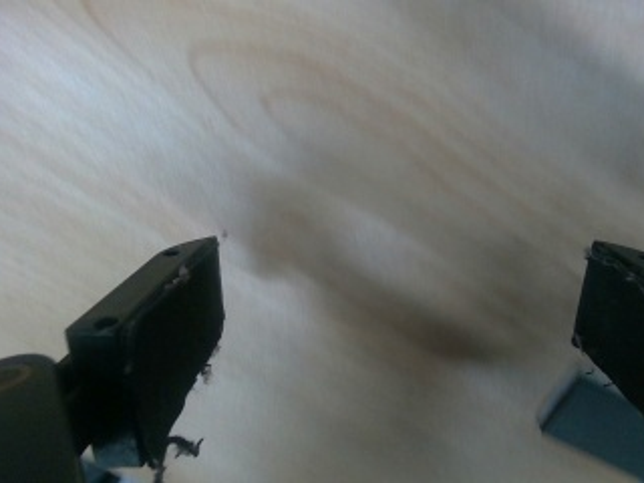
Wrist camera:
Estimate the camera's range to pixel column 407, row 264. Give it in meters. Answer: 0.117 metres
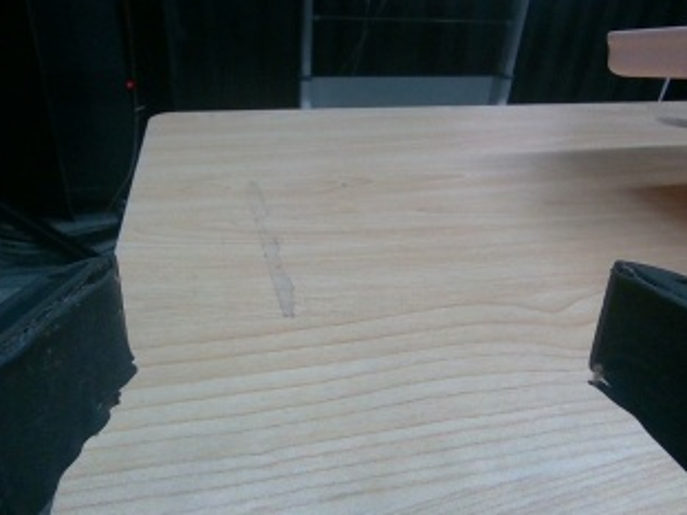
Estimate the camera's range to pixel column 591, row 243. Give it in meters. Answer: 0.289 metres
